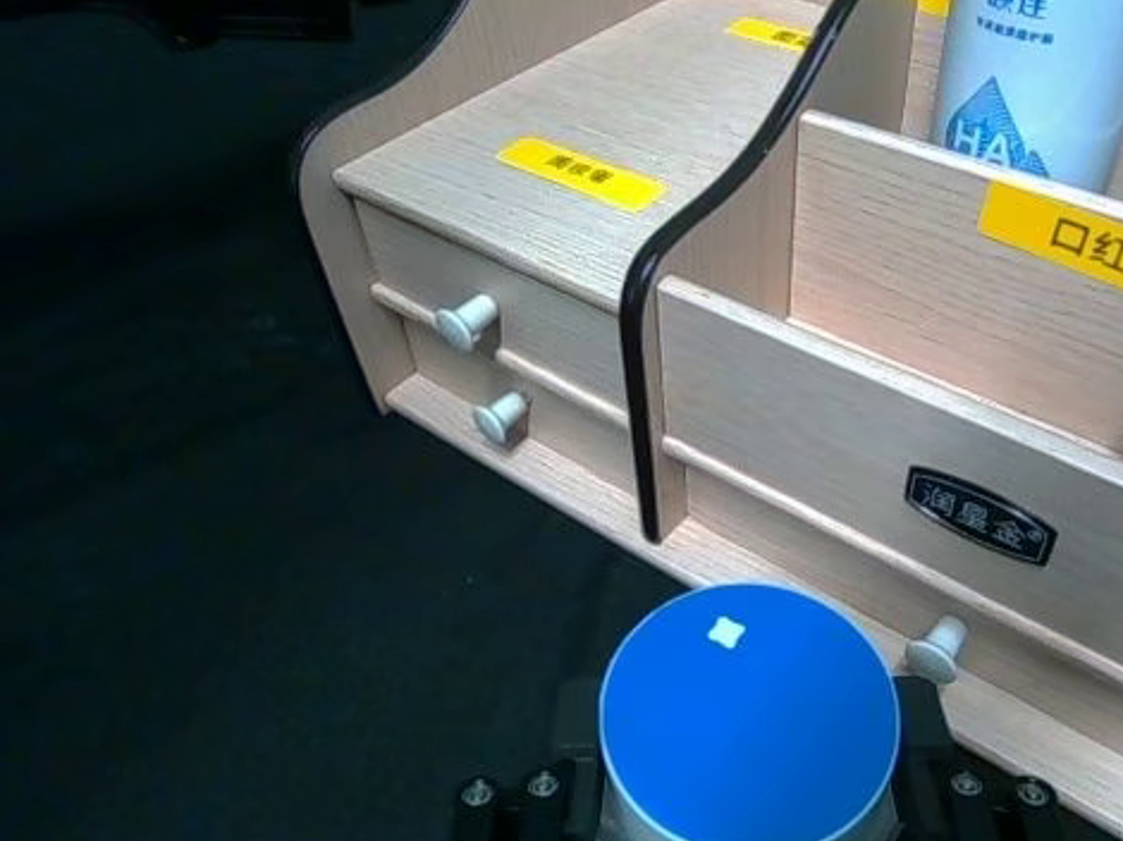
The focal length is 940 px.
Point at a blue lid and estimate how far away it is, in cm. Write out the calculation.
Pixel: (749, 715)
Opposite edges: (600, 721), (897, 721)
Apparent size = 897 - 600 = 297 px
Physical size ≈ 4.6 cm
Distance from the camera = focal length × physical size / apparent size = 940 × 4.6 / 297 = 14.6 cm
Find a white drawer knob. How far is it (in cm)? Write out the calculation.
Pixel: (462, 323)
Opposite edges: (446, 338), (488, 296)
Apparent size = √((488 - 446)² + (338 - 296)²) = 59 px
Physical size ≈ 1.6 cm
Distance from the camera = focal length × physical size / apparent size = 940 × 1.6 / 59 = 25.5 cm
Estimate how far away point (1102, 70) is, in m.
0.19
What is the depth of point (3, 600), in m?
0.26
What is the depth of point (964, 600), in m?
0.20
